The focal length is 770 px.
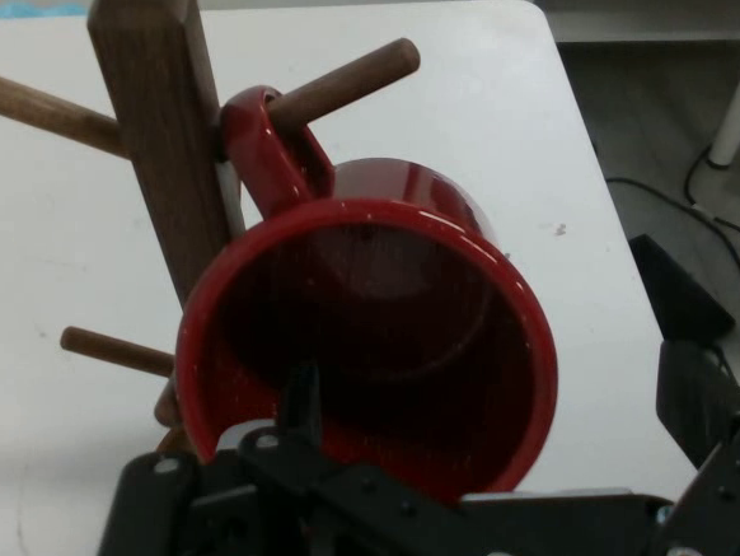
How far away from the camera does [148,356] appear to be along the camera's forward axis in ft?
0.987

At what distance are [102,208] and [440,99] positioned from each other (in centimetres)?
28.4

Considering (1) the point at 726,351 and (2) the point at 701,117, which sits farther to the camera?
(2) the point at 701,117

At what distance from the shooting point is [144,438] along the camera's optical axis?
1.471ft

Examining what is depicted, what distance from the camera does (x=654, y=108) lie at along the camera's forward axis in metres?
1.511

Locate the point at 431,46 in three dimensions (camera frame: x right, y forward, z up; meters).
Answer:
(0.055, 0.689, 0.206)

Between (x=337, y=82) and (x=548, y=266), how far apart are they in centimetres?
36.8

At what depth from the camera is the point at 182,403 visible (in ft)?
0.649

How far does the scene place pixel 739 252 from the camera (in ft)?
4.201

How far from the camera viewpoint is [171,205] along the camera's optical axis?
212mm

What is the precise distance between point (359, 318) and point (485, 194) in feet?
1.068

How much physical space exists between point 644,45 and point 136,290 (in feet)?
4.680

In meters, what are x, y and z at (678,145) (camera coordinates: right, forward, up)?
(0.570, 1.444, 0.245)

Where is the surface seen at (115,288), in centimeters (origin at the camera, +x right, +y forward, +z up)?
(-17.1, 51.6, -0.7)

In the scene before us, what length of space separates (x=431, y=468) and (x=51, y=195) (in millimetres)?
435

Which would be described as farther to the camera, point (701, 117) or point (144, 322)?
point (701, 117)

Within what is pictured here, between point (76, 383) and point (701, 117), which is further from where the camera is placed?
point (701, 117)

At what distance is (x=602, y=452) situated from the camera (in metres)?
0.448

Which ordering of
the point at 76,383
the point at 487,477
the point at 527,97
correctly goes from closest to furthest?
the point at 487,477, the point at 76,383, the point at 527,97

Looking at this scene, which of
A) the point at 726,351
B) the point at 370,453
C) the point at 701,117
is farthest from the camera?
the point at 701,117

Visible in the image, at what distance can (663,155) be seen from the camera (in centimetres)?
142.7

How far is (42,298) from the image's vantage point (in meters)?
0.510

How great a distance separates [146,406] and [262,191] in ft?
0.993
